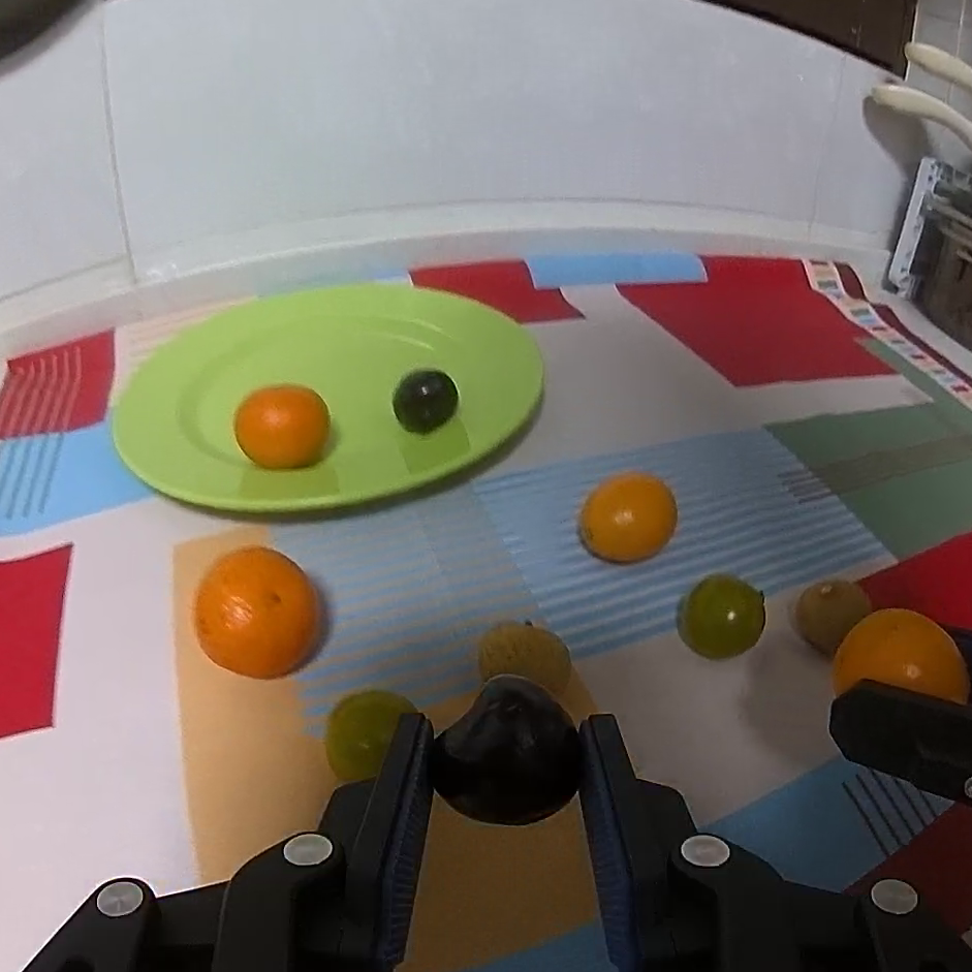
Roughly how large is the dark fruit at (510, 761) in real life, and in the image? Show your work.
Actual span ≈ 2.7 cm
Opposite edges: (465, 814), (558, 705)
Span in pixels = sqrt((558 - 465)^2 + (814 - 705)^2) = 143 px
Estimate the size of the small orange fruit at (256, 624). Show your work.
Actual span ≈ 4.0 cm
Opposite edges: (256, 546), (256, 678)
Span in pixels = 678 - 546 = 132 px
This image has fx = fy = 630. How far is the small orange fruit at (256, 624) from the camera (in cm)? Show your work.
Depth = focal length * actual span / span in pixels = 630 * 4.0 / 132 = 19.1 cm
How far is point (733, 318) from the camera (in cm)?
41.9
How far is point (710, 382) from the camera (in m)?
0.346
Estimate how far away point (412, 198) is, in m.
0.381
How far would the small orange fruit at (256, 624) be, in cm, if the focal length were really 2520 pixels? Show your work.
Depth = focal length * actual span / span in pixels = 2520 * 4.0 / 132 = 76.4 cm
